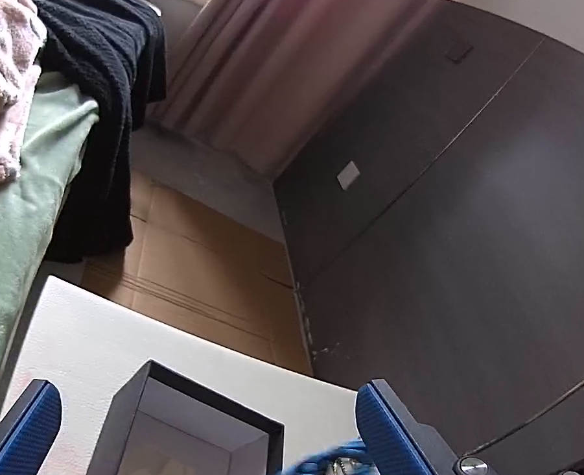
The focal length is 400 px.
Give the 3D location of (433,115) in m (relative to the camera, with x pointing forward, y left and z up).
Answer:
(1.175, -0.462, 0.383)

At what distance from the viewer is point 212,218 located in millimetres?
1325

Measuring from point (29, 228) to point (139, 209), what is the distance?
2.759ft

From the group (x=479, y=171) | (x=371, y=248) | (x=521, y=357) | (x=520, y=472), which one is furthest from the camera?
(x=371, y=248)

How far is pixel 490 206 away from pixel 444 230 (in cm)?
14.0

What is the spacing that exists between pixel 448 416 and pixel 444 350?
0.488 feet

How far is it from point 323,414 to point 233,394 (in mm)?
108

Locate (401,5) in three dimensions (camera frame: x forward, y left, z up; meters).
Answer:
(1.339, -0.472, 0.897)

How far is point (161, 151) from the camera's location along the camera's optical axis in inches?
55.35

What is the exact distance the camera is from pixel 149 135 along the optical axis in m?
1.433

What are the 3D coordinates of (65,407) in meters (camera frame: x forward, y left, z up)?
(0.200, 0.135, -0.104)

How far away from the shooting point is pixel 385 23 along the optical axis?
137.5 cm

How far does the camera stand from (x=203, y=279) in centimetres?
108.0

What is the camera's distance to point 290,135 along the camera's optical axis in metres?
1.616

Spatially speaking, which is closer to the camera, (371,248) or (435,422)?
(435,422)

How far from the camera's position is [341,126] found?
1.581m

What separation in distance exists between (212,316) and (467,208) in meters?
0.712

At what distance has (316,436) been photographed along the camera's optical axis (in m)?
0.336

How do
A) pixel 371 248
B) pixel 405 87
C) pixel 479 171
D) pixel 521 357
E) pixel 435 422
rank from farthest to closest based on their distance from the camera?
1. pixel 405 87
2. pixel 371 248
3. pixel 479 171
4. pixel 435 422
5. pixel 521 357

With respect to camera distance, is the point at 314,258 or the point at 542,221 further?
the point at 314,258

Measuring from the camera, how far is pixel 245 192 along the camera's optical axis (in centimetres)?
161.0

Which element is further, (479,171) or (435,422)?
(479,171)

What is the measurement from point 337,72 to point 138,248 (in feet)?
3.346
